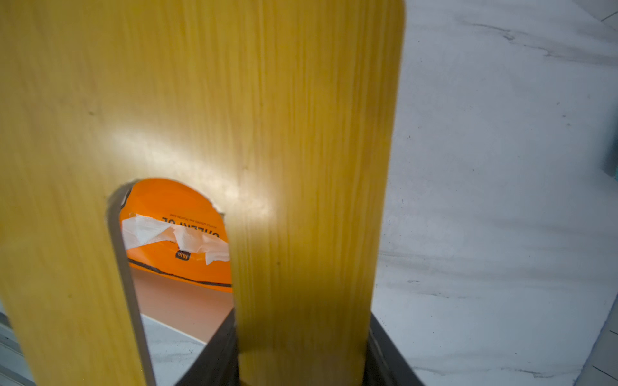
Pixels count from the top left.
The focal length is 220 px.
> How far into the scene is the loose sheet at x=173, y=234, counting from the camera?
181 mm
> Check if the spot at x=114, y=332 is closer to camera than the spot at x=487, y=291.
Yes
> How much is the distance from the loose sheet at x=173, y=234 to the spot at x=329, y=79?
182 mm
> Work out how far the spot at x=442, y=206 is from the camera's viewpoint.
290 mm
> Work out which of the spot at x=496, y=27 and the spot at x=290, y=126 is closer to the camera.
The spot at x=290, y=126
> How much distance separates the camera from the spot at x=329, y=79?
49 mm
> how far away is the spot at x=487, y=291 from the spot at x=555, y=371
145 mm
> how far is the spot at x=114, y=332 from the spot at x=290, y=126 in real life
81 mm
